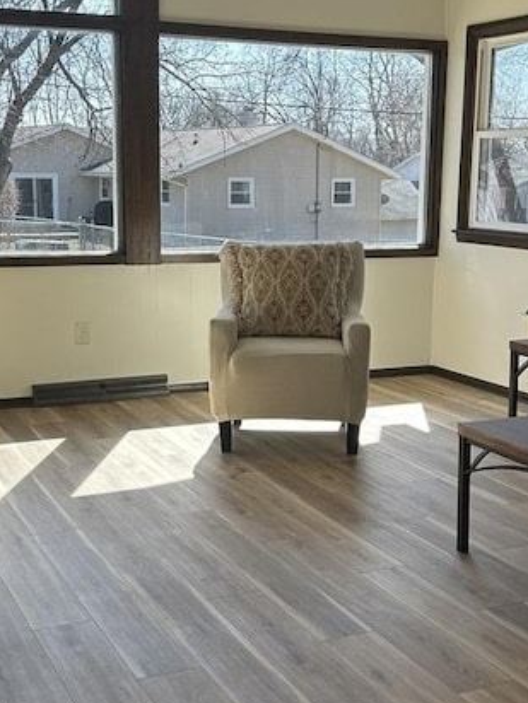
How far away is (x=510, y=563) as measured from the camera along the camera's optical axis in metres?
3.63

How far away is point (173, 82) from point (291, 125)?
30.0 inches

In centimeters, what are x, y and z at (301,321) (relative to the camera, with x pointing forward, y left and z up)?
(525, -18, 15)

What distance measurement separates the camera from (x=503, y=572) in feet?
11.7

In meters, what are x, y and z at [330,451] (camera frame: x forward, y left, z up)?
(5.03, -0.31, -0.47)

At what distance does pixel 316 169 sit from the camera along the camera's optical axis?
645 cm

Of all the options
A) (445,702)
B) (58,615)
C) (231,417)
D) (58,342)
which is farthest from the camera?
(58,342)

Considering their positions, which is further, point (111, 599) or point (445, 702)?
point (111, 599)

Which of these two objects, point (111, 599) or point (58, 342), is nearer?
point (111, 599)

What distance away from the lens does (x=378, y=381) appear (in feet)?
21.7

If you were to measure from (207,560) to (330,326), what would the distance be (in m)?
1.90

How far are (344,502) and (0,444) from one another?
1.79m

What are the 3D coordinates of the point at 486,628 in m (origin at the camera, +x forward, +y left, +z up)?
(3.12, -0.64, -0.80)

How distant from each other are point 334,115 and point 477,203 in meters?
1.01

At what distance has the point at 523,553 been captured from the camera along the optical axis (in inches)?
146

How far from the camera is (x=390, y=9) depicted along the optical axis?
6.38 metres

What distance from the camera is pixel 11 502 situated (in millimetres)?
4250

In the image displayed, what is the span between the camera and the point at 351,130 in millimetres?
6505

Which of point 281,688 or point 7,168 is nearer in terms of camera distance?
point 281,688

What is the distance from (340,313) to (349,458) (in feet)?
2.55

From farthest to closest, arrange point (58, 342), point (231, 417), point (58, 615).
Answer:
point (58, 342) > point (231, 417) > point (58, 615)

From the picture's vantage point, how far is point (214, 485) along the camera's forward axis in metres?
4.49

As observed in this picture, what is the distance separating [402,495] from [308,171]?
105 inches
